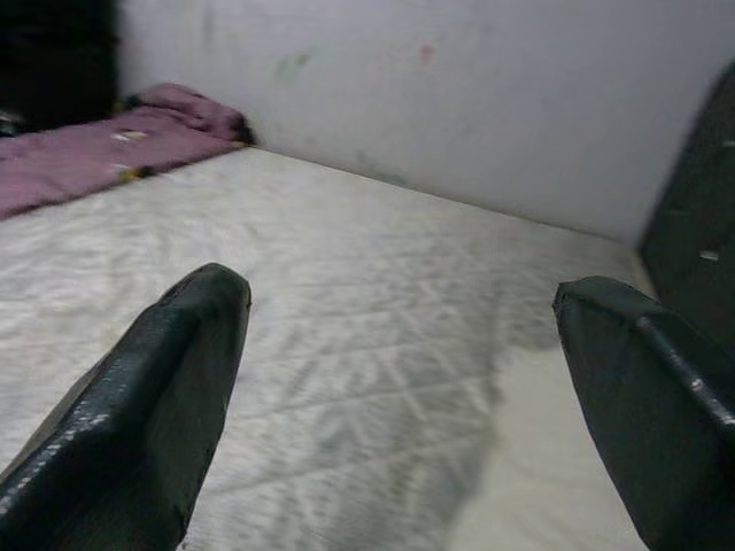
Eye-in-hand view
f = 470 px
Q: distance between the spot at pixel [200, 292] and the spot at pixel [40, 387] in millimeters? No need to be exact.
Answer: Close to 664 mm.
Work out which of the spot at pixel [618, 356] and the spot at pixel [113, 199] is closer to the camera.
Answer: Should be the spot at pixel [618, 356].
is the camera less than 170 mm away from the spot at pixel [200, 292]
Return a boolean.
Answer: true
Let me know the depth of the spot at pixel [424, 273]. I need it in millimeters. No need to be exact.
Answer: The depth is 1005 mm.
Estimate, in the real 3D scene, the distance from the spot at pixel [424, 273] to the spot at pixel [458, 342]. I need it in millimeters. No need to be exact.
Answer: Best guess: 226 mm.
Report the depth value at the spot at pixel [40, 387]. I need it in millimeters. No need to be exact.
Answer: I'd estimate 602 mm.
